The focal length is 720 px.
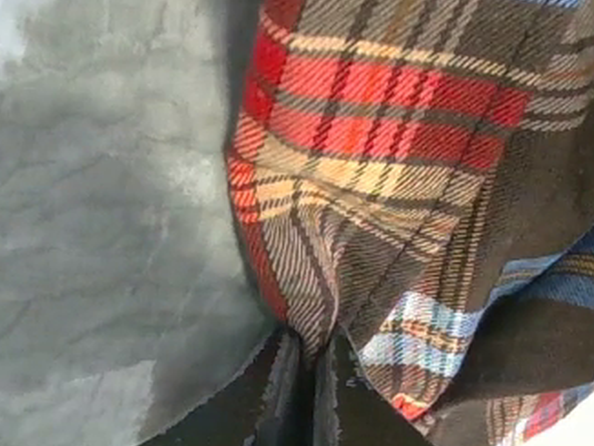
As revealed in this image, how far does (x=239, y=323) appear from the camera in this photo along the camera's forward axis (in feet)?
0.468

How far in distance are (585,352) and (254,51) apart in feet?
0.364

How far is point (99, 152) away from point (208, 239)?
28 mm

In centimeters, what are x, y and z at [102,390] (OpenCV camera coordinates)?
(-3.4, 3.0, 12.8)

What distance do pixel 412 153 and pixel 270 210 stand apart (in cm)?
2.6

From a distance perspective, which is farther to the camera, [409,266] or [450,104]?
[409,266]

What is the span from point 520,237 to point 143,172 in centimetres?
7.9

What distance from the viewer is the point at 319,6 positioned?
0.097 metres

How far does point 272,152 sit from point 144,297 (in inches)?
1.36

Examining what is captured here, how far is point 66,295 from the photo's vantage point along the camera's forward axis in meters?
0.114

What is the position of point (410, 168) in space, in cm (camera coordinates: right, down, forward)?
(1.9, -0.9, 11.9)

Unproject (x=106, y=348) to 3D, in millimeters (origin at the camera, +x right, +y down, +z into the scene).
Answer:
(-33, 22, 124)

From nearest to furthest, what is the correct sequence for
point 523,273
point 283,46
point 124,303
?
point 283,46 → point 124,303 → point 523,273

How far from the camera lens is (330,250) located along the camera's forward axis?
12.9 cm

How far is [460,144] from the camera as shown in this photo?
119 millimetres

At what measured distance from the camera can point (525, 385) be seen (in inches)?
6.48

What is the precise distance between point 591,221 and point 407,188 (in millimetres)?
61

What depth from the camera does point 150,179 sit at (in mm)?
113

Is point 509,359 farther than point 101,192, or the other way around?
point 509,359

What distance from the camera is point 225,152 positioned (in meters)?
0.120

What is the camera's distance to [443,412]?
0.542ft

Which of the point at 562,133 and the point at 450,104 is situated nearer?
the point at 450,104

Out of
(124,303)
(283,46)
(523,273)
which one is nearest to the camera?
(283,46)
